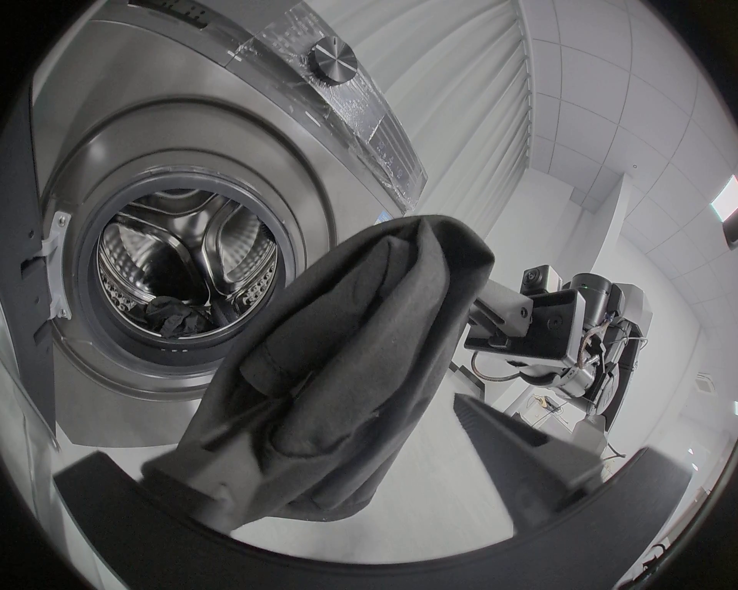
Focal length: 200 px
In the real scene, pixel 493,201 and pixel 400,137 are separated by 219.8 cm, point to point.
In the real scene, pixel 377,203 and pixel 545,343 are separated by 30.9 cm, point to point.
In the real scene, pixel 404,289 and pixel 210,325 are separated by 53.3 cm, point to point.
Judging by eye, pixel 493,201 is 185.1 cm from the camera.
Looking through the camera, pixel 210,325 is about 40.8 cm away.
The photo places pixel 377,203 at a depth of 32.5 cm.
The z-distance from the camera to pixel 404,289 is 6.1 cm.
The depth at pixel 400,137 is 27.1 cm.
